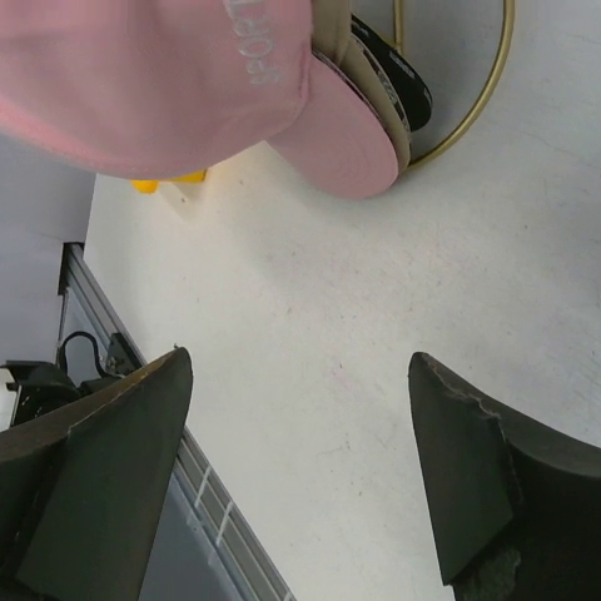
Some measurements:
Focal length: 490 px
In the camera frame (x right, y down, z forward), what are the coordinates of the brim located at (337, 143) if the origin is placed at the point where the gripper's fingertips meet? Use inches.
(0.6, -3.8, 3.4)
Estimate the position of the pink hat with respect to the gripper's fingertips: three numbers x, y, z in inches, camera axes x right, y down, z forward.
(-2.0, -3.3, 0.0)
